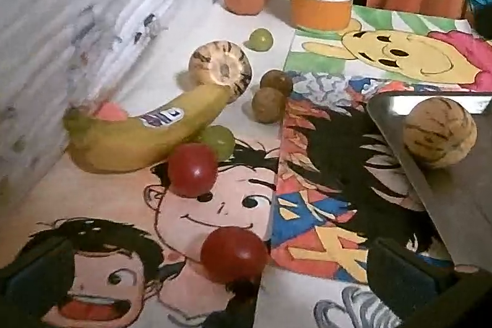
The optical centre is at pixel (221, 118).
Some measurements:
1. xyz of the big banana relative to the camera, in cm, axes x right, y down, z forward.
(-4.4, -0.1, 28.5)
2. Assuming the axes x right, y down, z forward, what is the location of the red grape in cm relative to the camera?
(0.7, 5.8, 21.2)
